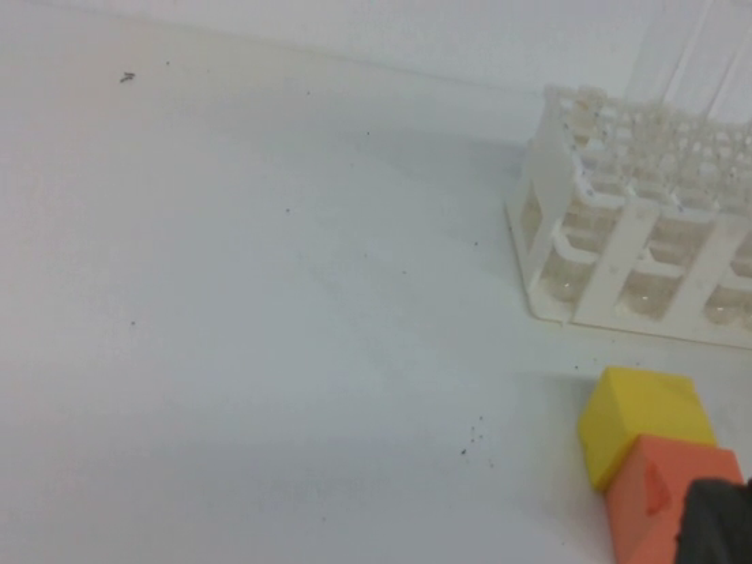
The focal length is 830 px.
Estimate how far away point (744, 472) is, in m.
0.358
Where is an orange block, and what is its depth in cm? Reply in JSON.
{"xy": [646, 491], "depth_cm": 29.0}
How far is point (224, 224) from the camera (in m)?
0.414
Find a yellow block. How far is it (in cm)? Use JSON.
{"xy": [634, 402], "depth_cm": 31.7}
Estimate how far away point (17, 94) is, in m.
0.478
